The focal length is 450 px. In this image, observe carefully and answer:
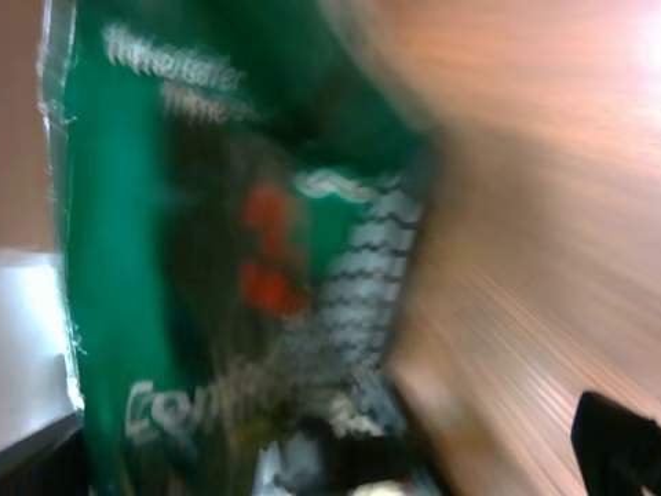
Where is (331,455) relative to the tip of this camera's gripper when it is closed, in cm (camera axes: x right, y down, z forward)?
(-0.4, 17.3, 35.2)

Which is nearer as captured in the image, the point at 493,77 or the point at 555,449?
the point at 555,449

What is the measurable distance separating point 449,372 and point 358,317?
12.7 centimetres

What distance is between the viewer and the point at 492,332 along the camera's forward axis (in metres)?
0.417

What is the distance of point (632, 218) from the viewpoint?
28.3 cm

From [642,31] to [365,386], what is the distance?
0.487m

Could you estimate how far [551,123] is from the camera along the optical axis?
36.0 cm

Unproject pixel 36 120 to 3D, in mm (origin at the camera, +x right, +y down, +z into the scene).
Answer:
(-562, -245, 886)

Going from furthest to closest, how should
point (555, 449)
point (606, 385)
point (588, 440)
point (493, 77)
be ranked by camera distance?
point (493, 77) > point (555, 449) > point (606, 385) > point (588, 440)

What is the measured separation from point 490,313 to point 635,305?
0.151 metres

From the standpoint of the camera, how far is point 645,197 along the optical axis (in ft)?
0.909

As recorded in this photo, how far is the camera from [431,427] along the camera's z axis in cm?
51.3

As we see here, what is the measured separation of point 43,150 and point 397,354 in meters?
0.793

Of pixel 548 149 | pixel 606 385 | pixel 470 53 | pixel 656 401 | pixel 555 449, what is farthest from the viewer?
pixel 470 53

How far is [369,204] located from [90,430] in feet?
1.389

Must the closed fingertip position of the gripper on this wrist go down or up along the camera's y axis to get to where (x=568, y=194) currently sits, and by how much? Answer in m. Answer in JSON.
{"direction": "up", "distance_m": 0.076}

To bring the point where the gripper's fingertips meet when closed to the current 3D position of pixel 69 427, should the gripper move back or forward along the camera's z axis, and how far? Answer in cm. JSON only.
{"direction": "back", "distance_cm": 1.8}

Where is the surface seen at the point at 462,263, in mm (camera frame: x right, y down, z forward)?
(142, 17, 474)

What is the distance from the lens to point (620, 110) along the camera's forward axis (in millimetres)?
298

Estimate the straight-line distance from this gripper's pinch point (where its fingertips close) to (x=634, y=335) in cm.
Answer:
26.6

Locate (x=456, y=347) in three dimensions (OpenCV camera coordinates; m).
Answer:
(0.137, 0.108, 0.474)

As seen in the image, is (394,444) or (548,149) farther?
(394,444)

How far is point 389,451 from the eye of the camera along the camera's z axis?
1.649 ft

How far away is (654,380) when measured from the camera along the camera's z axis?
26.3cm

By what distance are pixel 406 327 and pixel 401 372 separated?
0.063 m

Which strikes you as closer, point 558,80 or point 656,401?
point 656,401

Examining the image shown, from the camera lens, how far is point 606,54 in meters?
0.312
